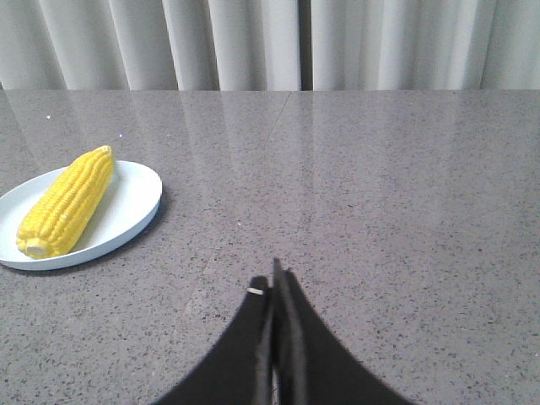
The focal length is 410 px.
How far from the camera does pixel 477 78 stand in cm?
69.6

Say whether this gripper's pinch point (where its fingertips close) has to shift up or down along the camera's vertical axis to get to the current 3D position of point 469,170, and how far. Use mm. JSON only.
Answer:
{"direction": "up", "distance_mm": 57}

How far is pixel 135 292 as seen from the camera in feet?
1.165

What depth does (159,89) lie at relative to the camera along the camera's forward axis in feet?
2.785

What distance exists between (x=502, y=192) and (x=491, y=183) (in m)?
0.020

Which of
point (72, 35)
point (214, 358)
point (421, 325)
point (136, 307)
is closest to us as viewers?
point (214, 358)

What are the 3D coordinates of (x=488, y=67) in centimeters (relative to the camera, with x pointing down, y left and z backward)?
(-20.6, -36.6, -69.3)

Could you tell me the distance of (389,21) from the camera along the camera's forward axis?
0.672 metres

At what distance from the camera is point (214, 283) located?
0.355 meters

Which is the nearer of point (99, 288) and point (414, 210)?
point (99, 288)

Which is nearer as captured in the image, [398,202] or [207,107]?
[398,202]

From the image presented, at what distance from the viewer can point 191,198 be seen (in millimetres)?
472

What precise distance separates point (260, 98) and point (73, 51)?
397 millimetres

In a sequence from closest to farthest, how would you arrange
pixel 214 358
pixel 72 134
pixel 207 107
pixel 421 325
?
pixel 214 358 < pixel 421 325 < pixel 72 134 < pixel 207 107

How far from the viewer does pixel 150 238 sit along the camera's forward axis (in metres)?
0.416

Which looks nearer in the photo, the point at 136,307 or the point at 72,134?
the point at 136,307

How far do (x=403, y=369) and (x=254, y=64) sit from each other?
2.093 feet

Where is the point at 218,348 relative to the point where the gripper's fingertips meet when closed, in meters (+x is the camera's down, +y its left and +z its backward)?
(-0.003, 0.012, 0.039)

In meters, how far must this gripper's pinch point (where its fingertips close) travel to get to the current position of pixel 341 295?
0.230

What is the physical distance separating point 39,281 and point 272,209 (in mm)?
229

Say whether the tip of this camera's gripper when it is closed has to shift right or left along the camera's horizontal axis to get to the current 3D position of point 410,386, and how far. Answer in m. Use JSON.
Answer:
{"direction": "right", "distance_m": 0.088}

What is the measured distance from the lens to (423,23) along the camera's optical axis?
2.224 feet

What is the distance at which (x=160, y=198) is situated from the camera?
1.568 feet

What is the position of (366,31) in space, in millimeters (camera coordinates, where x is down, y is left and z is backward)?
(-269, -166, -699)

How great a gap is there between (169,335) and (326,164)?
288 mm

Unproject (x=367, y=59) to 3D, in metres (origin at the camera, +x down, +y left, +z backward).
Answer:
(-0.231, -0.174, -0.724)

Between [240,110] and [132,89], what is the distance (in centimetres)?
27.2
